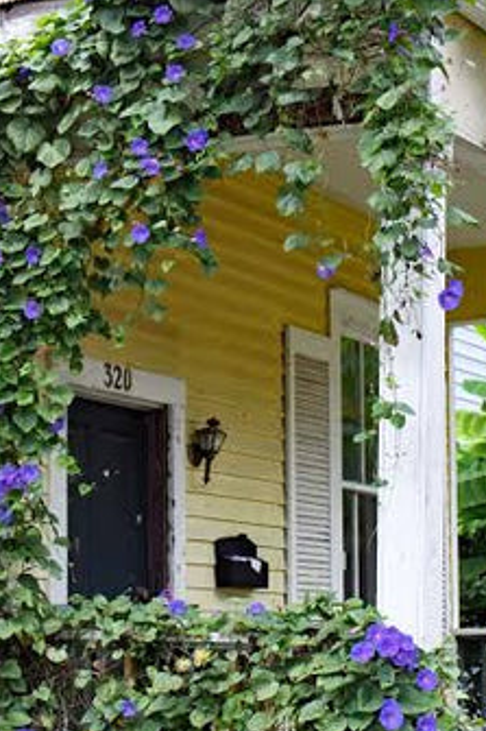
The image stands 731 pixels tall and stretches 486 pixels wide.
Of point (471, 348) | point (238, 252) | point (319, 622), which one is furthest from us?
point (471, 348)

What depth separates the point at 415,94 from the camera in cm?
635

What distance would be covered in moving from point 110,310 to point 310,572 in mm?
2296

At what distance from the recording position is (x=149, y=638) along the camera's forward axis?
6.79m

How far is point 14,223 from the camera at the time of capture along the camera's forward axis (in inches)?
279

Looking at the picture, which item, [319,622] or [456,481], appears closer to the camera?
[319,622]

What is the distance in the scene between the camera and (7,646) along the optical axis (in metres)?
7.09

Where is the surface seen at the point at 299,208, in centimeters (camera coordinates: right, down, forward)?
(19, -53, 636)

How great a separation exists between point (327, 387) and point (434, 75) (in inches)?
145

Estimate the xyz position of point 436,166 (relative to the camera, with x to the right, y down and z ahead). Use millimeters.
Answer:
(691, -706, 6674)

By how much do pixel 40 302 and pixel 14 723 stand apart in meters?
1.58

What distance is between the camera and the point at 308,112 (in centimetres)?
690

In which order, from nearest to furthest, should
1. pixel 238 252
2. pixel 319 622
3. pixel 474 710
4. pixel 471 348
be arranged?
1. pixel 319 622
2. pixel 238 252
3. pixel 474 710
4. pixel 471 348

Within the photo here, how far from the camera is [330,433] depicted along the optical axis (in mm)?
10257

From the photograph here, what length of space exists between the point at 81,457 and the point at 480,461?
15.7 feet

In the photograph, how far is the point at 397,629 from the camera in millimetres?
6324

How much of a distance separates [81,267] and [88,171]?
1.19ft

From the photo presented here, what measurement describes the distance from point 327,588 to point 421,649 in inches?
151

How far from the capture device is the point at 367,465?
35.6 ft

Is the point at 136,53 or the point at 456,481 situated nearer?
the point at 136,53

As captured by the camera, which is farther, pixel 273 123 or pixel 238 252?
pixel 238 252

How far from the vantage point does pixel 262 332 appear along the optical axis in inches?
383

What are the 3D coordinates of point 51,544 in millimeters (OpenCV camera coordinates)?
(-788, 734, 7608)
